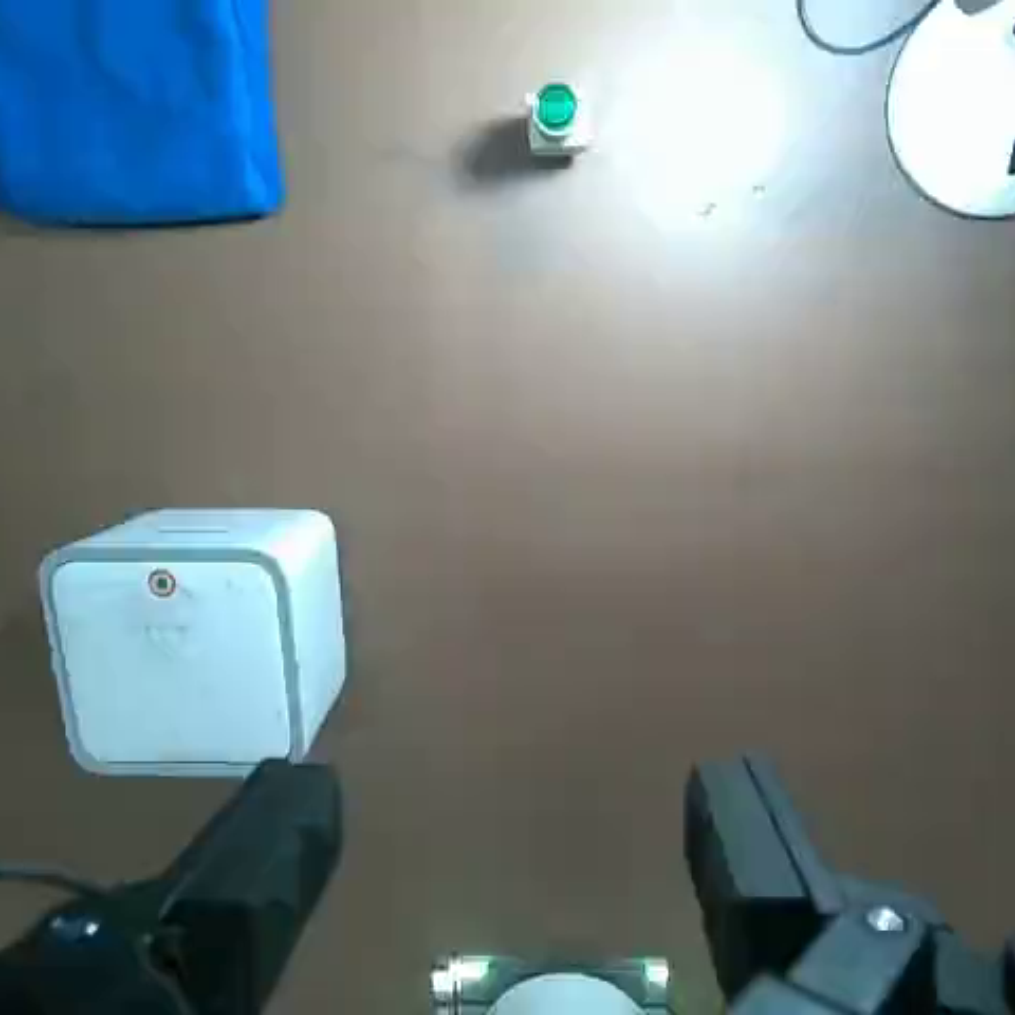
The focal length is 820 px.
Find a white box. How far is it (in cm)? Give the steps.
Location: (195, 622)
Opposite edges: (51, 642), (343, 642)
Size in the image = 343 − 51 = 292 px
Physical size ≈ 17.8 cm
Distance = focal length × physical size / size in the image = 820 × 17.8 / 292 = 50.0 cm
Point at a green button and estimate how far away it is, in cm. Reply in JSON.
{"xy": [557, 104], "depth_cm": 44.5}
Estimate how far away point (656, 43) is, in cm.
50.4
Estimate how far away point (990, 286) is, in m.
0.538
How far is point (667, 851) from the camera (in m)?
0.656
